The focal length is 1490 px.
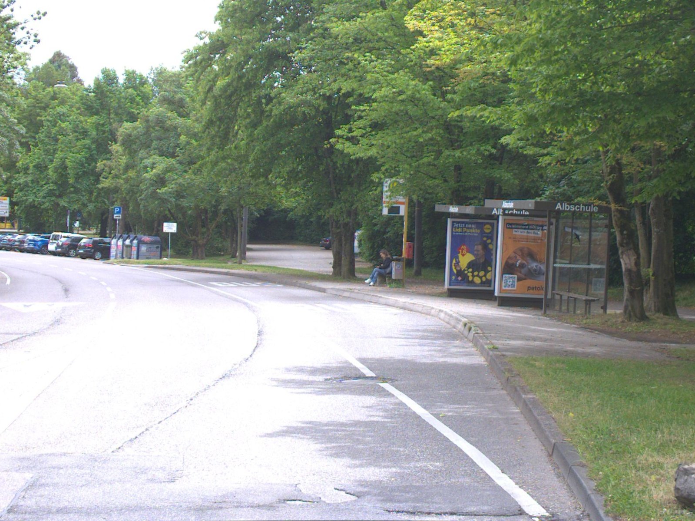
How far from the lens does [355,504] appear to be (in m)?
8.71

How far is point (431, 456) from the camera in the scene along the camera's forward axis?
10625 millimetres

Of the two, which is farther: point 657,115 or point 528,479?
point 657,115

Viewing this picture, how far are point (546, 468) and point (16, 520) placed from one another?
3.79m

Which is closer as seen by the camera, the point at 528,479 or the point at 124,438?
the point at 528,479

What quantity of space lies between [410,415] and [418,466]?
324 cm

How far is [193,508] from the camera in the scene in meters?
8.41

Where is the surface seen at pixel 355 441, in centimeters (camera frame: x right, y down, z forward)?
(6, 137, 1139)

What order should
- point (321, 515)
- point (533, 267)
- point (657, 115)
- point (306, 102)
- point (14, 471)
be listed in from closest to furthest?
point (321, 515)
point (14, 471)
point (657, 115)
point (533, 267)
point (306, 102)

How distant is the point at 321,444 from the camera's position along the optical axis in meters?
11.3

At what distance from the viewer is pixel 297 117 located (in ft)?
179

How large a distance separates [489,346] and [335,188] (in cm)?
3587

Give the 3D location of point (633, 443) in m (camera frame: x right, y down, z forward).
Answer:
(1.93, 1.23, 10.12)

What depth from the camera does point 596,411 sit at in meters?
12.8

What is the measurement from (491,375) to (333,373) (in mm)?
1870

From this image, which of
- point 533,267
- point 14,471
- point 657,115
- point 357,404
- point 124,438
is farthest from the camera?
point 533,267

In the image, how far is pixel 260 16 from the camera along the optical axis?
57113 millimetres

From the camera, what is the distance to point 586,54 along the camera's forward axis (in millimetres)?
19938

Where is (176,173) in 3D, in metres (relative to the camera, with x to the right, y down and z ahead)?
(-8.32, -4.22, 72.16)

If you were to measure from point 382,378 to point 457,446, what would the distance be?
588cm

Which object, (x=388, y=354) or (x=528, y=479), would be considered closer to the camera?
(x=528, y=479)

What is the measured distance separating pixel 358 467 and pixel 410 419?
9.62ft

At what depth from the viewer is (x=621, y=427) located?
38.3ft
